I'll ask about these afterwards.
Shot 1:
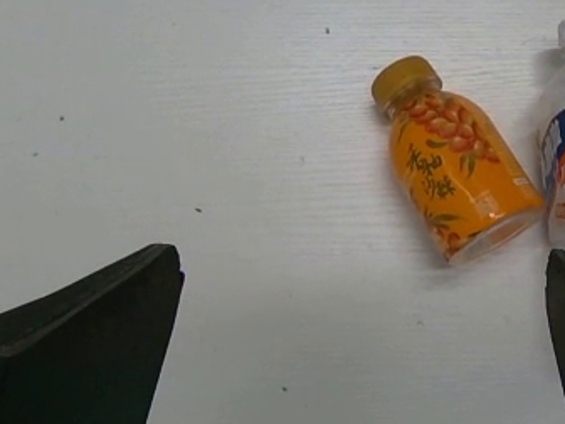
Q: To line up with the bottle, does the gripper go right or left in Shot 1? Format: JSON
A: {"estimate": "right"}
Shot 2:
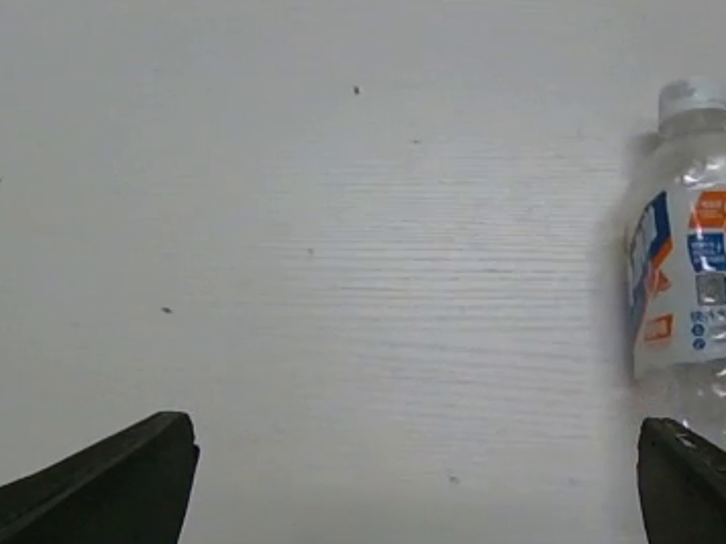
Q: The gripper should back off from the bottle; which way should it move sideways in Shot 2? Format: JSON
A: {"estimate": "left"}
